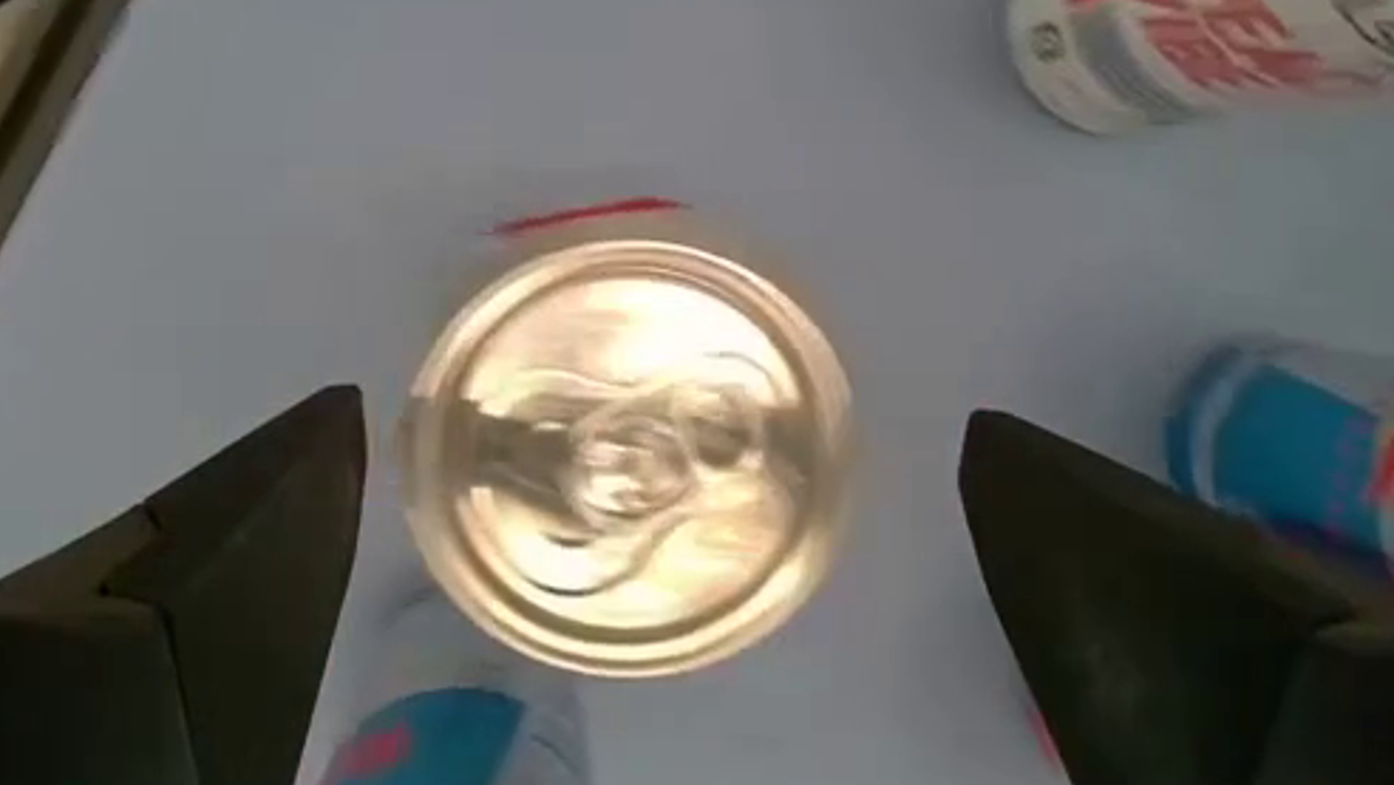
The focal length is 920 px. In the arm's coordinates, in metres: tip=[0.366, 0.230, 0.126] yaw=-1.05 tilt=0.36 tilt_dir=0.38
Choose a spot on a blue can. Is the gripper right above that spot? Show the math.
Blue can: at (1352, 463)
Where the gripper would land: (669, 438)
Offset right in the image ≈ 0.161 m
Offset up in the image ≈ -0.017 m
Image right, in the arm's axes = (cos(yaw), sin(yaw)) = (cos(-1.05), sin(-1.05)) = (0.498, -0.867)
Image up, in the arm's axes = (-sin(yaw), cos(yaw)) = (0.867, 0.498)
Move = offset right * image right + offset up * image up = 0.161 * (0.498, -0.867) + (-0.017) * (0.867, 0.498) = (0.065, -0.148) m
New position = tip + move = (0.366, 0.230) + (0.065, -0.148) = (0.431, 0.082) m
Length of the move = sqrt(0.065^2 + (-0.148)^2) = 0.162 m
Lined up (within 0.02 m)? 0.162 >= 0.02, so no
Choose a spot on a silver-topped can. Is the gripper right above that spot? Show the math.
Silver-topped can: at (630, 457)
Where the gripper would land: (669, 438)
Offset right in the image ≈ -0.005 m
Offset up in the image ≈ -0.002 m
Image right, in the arm's axes = (cos(yaw), sin(yaw)) = (cos(-1.05), sin(-1.05)) = (0.498, -0.867)
Image up, in the arm's axes = (-sin(yaw), cos(yaw)) = (0.867, 0.498)
Move = offset right * image right + offset up * image up = -0.005 * (0.498, -0.867) + (-0.002) * (0.867, 0.498) = (-0.004, 0.003) m
New position = tip + move = (0.366, 0.230) + (-0.004, 0.003) = (0.362, 0.233) m
Length of the move = sqrt((-0.004)^2 + 0.003^2) = 0.005 m
Lined up (within 0.02 m)? 0.005 < 0.02, so yes
